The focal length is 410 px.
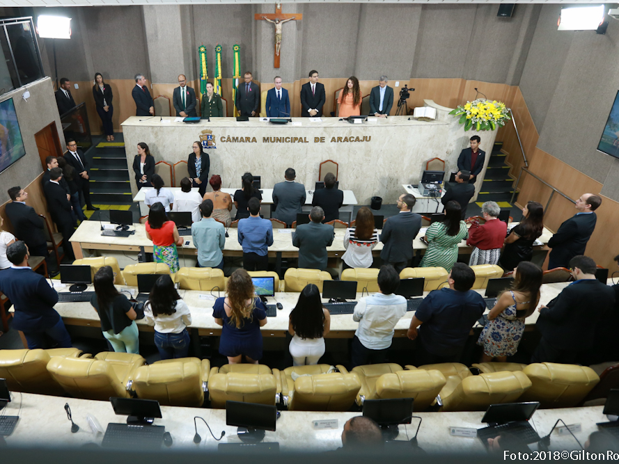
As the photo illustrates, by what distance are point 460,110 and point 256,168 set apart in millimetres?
4397

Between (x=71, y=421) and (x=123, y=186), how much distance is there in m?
6.71

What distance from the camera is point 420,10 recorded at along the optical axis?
10650mm

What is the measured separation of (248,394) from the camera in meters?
3.13

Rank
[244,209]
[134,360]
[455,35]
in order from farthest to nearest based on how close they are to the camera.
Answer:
[455,35] → [244,209] → [134,360]

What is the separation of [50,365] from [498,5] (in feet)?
38.1

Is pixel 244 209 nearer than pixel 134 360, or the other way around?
pixel 134 360

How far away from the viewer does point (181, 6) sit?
9.50 meters

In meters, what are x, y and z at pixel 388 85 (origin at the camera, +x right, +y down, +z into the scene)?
(2.12, -3.97, 11.15)

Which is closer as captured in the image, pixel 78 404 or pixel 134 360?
pixel 78 404

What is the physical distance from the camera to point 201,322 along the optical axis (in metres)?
4.26

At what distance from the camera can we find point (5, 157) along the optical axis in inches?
234

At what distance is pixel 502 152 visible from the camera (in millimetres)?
10485

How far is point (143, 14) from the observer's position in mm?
9626

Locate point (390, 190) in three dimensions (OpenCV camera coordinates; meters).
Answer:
(1.78, -0.92, 9.14)

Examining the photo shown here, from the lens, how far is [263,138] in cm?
835

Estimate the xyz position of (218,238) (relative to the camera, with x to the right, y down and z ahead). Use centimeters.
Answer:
(-114, 8, 508)

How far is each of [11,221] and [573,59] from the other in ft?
33.2

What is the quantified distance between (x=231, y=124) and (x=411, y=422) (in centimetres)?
672

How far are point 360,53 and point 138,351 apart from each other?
9.56m

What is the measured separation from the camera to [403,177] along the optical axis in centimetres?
908

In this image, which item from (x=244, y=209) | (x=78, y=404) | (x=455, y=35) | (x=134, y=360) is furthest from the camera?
(x=455, y=35)

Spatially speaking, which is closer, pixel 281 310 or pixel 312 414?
pixel 312 414
